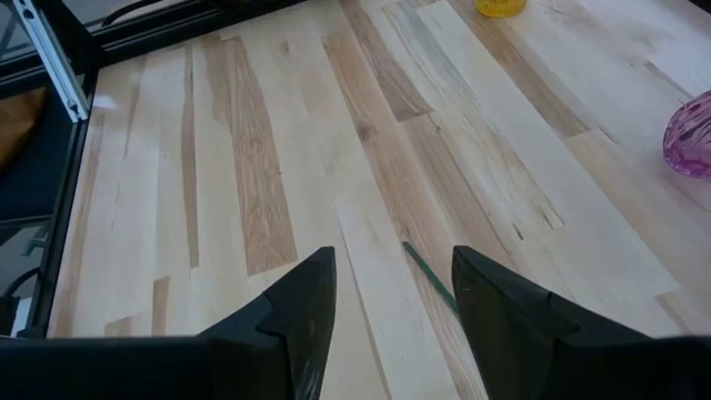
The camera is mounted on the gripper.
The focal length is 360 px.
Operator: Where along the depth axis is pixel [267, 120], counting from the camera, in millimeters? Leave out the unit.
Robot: 414
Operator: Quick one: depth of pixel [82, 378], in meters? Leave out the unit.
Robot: 0.036
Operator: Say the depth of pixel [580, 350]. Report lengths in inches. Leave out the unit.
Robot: 2.1
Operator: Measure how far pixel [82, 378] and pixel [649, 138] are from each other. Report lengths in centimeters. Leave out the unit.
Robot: 41.1
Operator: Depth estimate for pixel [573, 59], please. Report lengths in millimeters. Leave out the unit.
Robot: 386
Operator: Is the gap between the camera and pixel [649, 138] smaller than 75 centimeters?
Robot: Yes.
